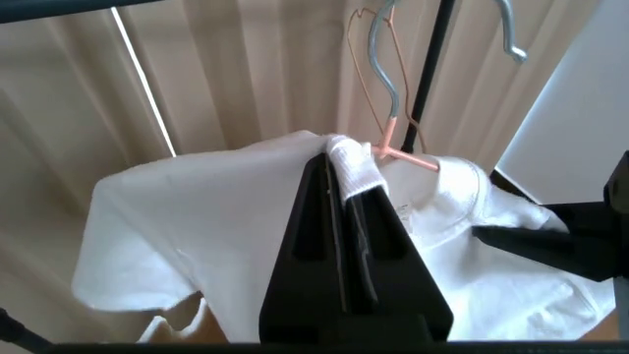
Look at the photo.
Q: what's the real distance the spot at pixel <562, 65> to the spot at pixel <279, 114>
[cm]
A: About 85.9 centimetres apart.
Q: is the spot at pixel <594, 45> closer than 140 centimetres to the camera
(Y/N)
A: Y
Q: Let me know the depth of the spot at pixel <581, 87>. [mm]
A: 914 millimetres.
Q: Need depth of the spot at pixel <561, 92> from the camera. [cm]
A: Maybe 96.2 centimetres.
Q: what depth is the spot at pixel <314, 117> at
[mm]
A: Estimated at 783 millimetres.
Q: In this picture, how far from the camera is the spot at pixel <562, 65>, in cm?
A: Roughly 93.1 centimetres.
